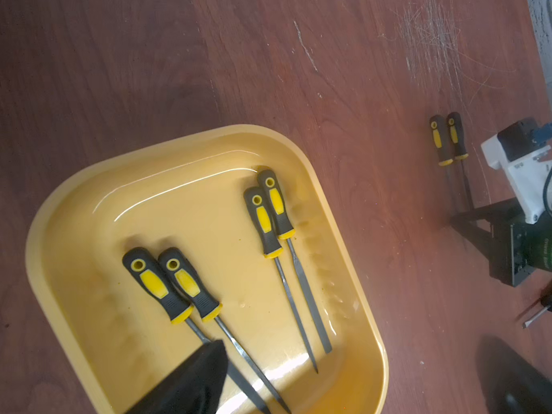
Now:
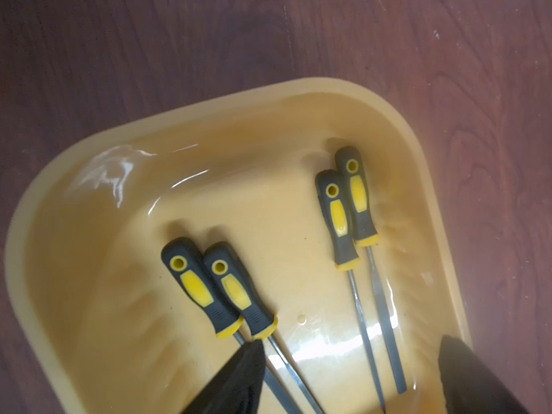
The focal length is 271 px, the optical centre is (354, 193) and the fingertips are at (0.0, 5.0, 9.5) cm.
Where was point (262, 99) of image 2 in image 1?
[198, 140]
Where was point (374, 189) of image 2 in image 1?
[288, 197]
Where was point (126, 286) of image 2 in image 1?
[91, 292]
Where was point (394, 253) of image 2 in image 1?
[308, 242]
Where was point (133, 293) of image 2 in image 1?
[96, 297]
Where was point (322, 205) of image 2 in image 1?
[250, 212]
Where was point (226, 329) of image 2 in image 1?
[179, 316]
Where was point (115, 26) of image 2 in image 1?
[77, 96]
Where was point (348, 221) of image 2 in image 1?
[271, 221]
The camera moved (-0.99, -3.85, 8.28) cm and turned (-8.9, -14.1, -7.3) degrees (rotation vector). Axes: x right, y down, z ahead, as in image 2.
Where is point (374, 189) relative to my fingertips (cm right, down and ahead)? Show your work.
Same point in image 1: (288, 197)
Lens distortion: small
Without the rotation = (288, 197) rotated by (8.9, 14.1, 7.3) degrees = (358, 151)
Disparity in y = 151 − 189 = -38 px
Pixels from centre = 151 − 193 = -42 px
Depth = (focal length × move down − pixels from centre × move ahead) ÷ disparity = (271 × (-3.85) − (-42) × 8.28) ÷ (-38) = (-1043.35 − (-347.76)) ÷ (-38) = -695.59 ÷ (-38) = 18.3 cm
Right of the camera = (x − centre x) × depth ÷ focal length = (374 − 354) × 18.3 ÷ 271 = 1.4 cm
Down from the camera = (y − centre y) × depth ÷ focal length = (189 − 193) × 18.3 ÷ 271 = -0.3 cm
From the fingertips = (right, down, depth) − fingertips = (1.4, -0.3, 18.3) − (0.0, 5.0, 9.5) = (1.4, -5.3, 8.8) cm
Would the fingertips close on that exact spot? no
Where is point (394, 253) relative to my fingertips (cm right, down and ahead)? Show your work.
Same point in image 1: (308, 242)
Lens distortion: small
Without the rotation = (308, 242) rotated by (8.9, 14.1, 7.3) degrees = (372, 197)
Disparity in y = 197 − 253 = -56 px
Pixels from centre = 197 − 193 = 4 px
Depth = (focal length × move down − pixels from centre × move ahead) ÷ disparity = (271 × (-3.85) − 4 × 8.28) ÷ (-56) = (-1043.35 − 33.12) ÷ (-56) = -1076.47 ÷ (-56) = 19.2 cm
Right of the camera ≈ 2.8 cm
Down from the camera ≈ 4.0 cm
From the fingertips = (right, down, depth) − fingertips = (2.8, 4.0, 19.2) − (0.0, 5.0, 9.5) = (2.8, -1.0, 9.7) cm
Would the fingertips close on that exact spot? no
